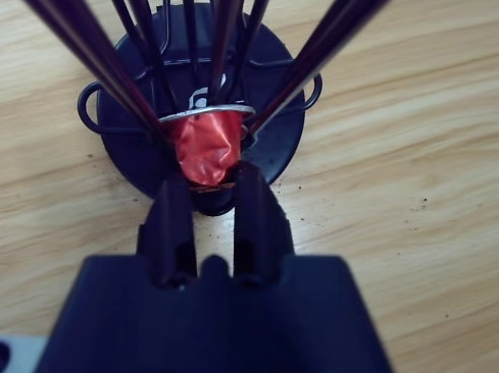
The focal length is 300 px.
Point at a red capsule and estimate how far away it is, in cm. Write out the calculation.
Position in the image: (206, 145)
Opposite edges: (204, 108), (225, 178)
Span in pixels = √((225 − 204)² + (178 − 108)²) = 73 px
Real span ≈ 2.8 cm
Depth = focal length × real span / span in pixels = 300 × 2.8 / 73 = 11.5 cm
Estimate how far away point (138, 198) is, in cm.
16.6
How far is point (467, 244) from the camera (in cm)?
17.5
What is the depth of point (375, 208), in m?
0.172
